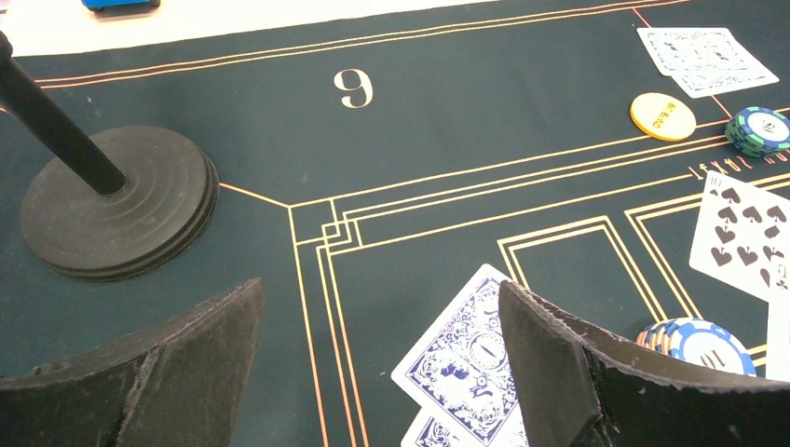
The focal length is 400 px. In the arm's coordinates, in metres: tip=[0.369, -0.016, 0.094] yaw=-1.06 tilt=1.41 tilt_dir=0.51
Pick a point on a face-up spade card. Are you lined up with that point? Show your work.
Face-up spade card: at (742, 235)
Spot straight below the gripper: (384, 350)
Gap right in the image: about 0.232 m
Gap up in the image: about 0.074 m
Image right, in the arm's axes = (cos(yaw), sin(yaw)) = (cos(-1.06), sin(-1.06)) = (0.489, -0.872)
Image up, in the arm's axes = (-sin(yaw), cos(yaw)) = (0.872, 0.489)
Move = gap right * image right + gap up * image up = 0.232 * (0.489, -0.872) + 0.074 * (0.872, 0.489) = (0.178, -0.166) m
Target = tip + move = (0.369, -0.016) + (0.178, -0.166) = (0.547, -0.182) m
Length of the move = sqrt(0.178^2 + (-0.166)^2) = 0.243 m
Lined up (within 0.02 m)? 0.243 >= 0.02, so no
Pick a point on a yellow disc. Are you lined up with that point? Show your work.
Yellow disc: at (662, 116)
Spot straight below the gripper: (384, 350)
Gap right in the image: about 0.211 m
Gap up in the image: about 0.175 m
Image right, in the arm's axes = (cos(yaw), sin(yaw)) = (cos(-1.06), sin(-1.06)) = (0.489, -0.872)
Image up, in the arm's axes = (-sin(yaw), cos(yaw)) = (0.872, 0.489)
Move = gap right * image right + gap up * image up = 0.211 * (0.489, -0.872) + 0.175 * (0.872, 0.489) = (0.256, -0.098) m
Target = tip + move = (0.369, -0.016) + (0.256, -0.098) = (0.625, -0.114) m
Length of the move = sqrt(0.256^2 + (-0.098)^2) = 0.274 m
Lined up (within 0.02 m)? 0.274 >= 0.02, so no
